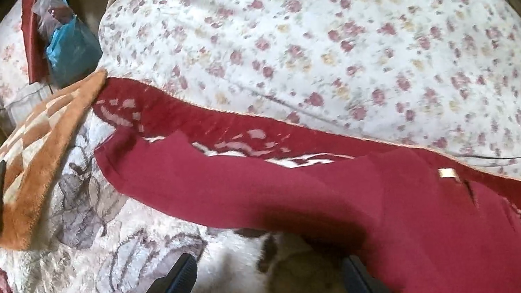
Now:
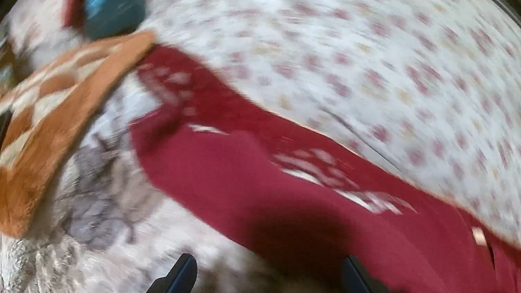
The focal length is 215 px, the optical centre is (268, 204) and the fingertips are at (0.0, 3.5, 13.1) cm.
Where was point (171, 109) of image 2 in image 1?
[125, 130]
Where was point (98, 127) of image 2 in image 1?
[72, 158]
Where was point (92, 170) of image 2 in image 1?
[72, 190]
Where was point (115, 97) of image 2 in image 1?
[81, 132]
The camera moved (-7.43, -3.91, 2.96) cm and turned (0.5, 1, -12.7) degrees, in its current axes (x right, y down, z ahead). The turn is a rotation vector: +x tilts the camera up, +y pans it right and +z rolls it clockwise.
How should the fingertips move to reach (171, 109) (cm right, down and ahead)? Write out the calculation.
In image 1: (125, 130)
Lens distortion: too large to triangulate
Depth ~ 23.9 cm
Right of the camera ~ -12.7 cm
Down from the camera ~ -12.3 cm
From the fingertips = (right, down, depth) - fingertips = (-12.7, -12.3, 23.9) - (0.0, 3.5, 13.1) = (-12.7, -15.8, 10.8) cm
Between the fingers? no
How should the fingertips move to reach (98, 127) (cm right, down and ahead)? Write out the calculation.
In image 1: (72, 158)
Lens distortion: too large to triangulate
Depth ~ 17.3 cm
Right of the camera ~ -19.0 cm
Down from the camera ~ -8.6 cm
From the fingertips = (right, down, depth) - fingertips = (-19.0, -8.6, 17.3) - (0.0, 3.5, 13.1) = (-19.0, -12.1, 4.2) cm
Between the fingers? no
